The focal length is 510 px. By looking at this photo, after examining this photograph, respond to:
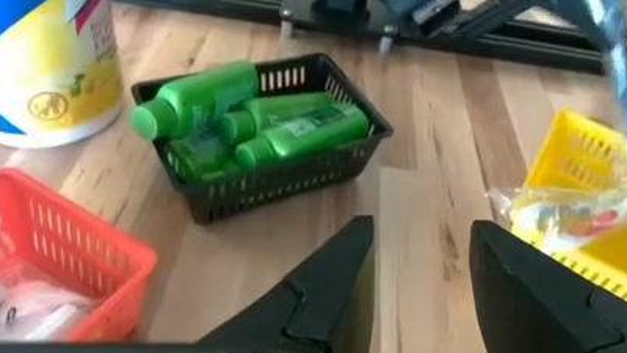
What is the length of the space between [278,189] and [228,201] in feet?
0.118

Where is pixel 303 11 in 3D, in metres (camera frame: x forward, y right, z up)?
(0.536, -0.009, 0.174)

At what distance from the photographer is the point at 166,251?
1.116 ft

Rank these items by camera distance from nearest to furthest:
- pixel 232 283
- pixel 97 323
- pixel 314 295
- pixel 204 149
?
pixel 314 295 < pixel 97 323 < pixel 232 283 < pixel 204 149

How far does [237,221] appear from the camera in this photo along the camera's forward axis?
1.186 feet

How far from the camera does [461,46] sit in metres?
0.554

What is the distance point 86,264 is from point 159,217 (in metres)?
0.066

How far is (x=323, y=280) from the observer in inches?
3.02

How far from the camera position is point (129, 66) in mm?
479

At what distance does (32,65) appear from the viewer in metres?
0.346

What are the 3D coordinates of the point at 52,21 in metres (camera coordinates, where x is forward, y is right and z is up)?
(0.333, -0.160, 0.097)

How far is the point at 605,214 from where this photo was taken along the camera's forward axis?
1.056 feet

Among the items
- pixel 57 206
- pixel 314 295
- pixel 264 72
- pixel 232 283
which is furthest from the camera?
pixel 264 72

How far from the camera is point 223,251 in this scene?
0.344m

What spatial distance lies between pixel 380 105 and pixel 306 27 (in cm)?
13.1

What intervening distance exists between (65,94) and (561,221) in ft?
1.117

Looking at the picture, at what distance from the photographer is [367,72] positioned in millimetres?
512

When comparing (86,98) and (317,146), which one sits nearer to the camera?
(317,146)

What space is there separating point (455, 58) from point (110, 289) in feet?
1.369

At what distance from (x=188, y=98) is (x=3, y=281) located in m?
0.145

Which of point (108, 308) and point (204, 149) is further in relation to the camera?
point (204, 149)

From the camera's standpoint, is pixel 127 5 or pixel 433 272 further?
pixel 127 5

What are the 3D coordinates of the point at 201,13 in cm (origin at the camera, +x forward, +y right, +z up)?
(55.7, -11.8, 17.5)
